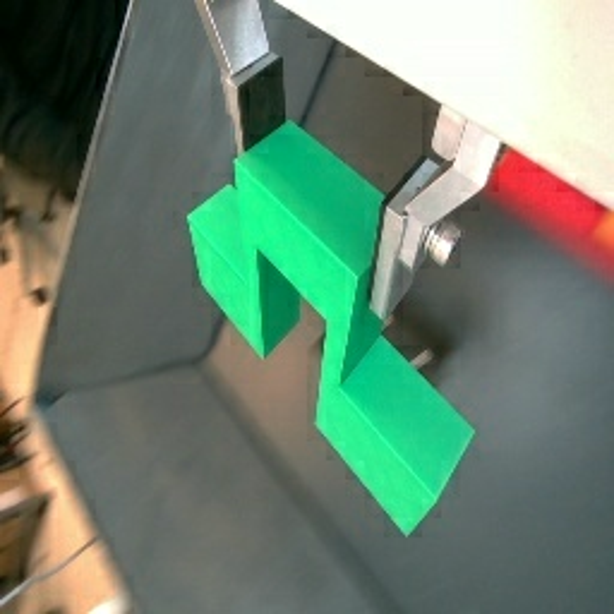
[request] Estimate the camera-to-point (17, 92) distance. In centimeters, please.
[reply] approx. 116.3cm
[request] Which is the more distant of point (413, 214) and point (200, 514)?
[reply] point (200, 514)
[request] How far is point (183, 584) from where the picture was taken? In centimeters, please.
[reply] approx. 43.1cm
